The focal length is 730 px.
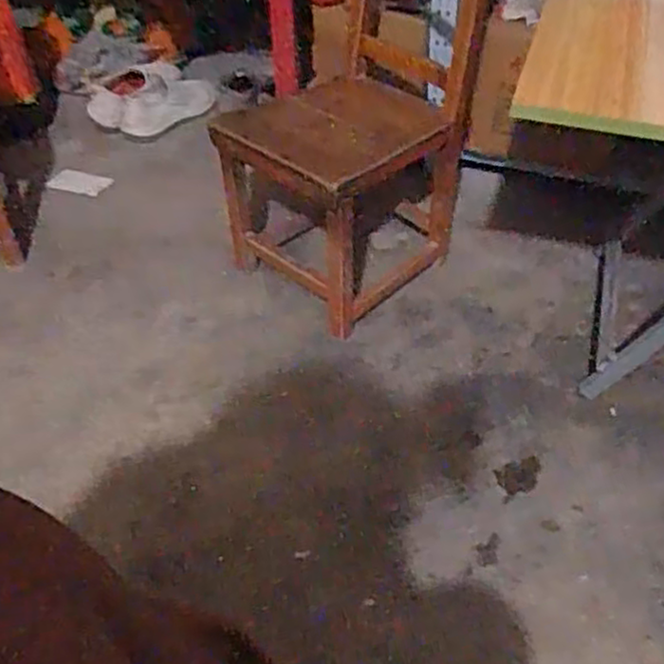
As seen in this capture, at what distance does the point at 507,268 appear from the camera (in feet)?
4.458

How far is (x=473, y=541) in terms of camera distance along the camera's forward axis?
3.096 feet

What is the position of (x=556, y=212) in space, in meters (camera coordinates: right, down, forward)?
(0.470, -0.251, 1.463)

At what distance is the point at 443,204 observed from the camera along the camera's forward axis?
1.317m

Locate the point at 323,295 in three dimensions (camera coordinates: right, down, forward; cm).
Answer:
(-0.8, -6.2, 125.8)

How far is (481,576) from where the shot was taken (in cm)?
91.0

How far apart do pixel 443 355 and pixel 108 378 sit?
538mm

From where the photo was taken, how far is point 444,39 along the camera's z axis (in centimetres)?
135.4

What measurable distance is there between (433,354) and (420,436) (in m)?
0.181

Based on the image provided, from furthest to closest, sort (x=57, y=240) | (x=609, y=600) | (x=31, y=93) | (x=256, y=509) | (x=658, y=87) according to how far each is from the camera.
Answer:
(x=31, y=93) → (x=57, y=240) → (x=658, y=87) → (x=256, y=509) → (x=609, y=600)

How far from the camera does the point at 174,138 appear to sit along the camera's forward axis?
1620 millimetres

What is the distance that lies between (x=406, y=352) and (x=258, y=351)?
0.242m

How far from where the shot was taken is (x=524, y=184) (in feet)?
4.833

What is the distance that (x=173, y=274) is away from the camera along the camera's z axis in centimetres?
137.3

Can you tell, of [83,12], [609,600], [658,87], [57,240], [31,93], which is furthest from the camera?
[83,12]

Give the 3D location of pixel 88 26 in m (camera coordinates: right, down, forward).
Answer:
(-0.608, -0.783, 1.971)

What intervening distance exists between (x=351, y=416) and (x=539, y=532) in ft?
1.055

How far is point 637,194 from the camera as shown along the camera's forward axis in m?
1.376

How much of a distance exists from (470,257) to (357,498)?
0.606 m

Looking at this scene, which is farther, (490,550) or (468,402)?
(468,402)

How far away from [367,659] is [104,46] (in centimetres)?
161.4

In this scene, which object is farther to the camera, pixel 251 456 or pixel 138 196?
pixel 138 196
